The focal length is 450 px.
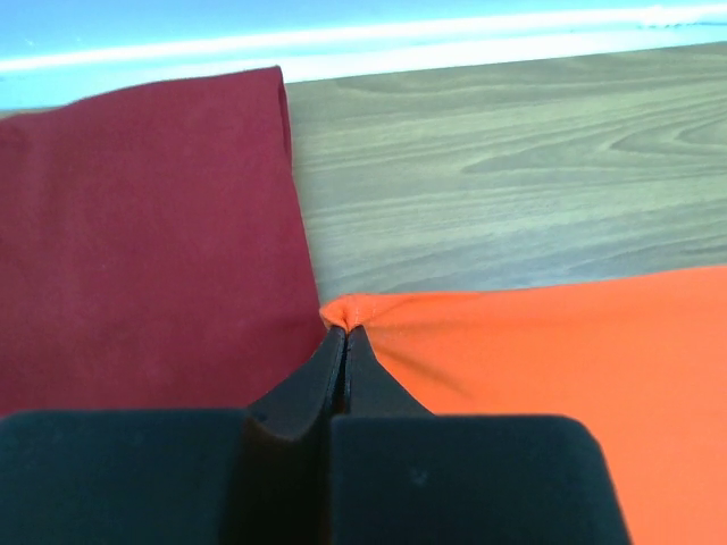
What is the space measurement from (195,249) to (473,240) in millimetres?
154

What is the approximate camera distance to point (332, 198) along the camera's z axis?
26.2 cm

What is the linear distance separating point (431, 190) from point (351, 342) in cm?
16.5

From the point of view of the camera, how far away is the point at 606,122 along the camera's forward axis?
28.3 cm

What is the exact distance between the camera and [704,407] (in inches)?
9.27

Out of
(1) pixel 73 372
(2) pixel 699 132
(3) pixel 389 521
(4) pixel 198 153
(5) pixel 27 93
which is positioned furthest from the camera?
(2) pixel 699 132

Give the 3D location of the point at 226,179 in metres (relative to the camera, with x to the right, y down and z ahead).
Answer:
(-0.067, -0.047, 0.213)

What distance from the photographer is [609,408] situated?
0.230 meters

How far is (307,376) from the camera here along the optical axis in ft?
0.320

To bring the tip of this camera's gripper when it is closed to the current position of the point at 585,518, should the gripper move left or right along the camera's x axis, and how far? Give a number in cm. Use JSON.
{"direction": "right", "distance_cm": 2.1}

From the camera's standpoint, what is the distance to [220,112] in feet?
0.709

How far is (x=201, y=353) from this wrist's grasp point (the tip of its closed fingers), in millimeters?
85

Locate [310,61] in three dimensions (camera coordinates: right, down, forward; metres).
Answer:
(-0.035, -0.135, 0.276)

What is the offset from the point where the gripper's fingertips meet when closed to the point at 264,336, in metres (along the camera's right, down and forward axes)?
(-0.040, 0.008, 0.054)

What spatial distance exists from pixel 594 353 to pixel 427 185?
0.433 feet

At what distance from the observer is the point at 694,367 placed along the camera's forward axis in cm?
24.0

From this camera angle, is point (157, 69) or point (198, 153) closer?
point (198, 153)

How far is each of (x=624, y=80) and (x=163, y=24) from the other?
0.291 m

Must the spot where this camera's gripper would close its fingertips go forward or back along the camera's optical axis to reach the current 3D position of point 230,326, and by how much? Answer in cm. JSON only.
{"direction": "forward", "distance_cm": 5.3}

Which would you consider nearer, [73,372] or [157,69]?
[73,372]

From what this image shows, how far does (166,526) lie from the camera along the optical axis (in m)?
0.029

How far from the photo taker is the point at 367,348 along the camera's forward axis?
0.120 m

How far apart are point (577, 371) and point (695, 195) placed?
5.80 inches

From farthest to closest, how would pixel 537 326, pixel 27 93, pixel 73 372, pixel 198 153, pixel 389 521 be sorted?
pixel 27 93 → pixel 537 326 → pixel 198 153 → pixel 73 372 → pixel 389 521

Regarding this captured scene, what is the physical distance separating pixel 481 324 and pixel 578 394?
2.45 inches

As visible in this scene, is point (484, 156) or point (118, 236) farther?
point (484, 156)

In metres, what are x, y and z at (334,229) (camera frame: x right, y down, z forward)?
(-0.019, -0.028, 0.259)
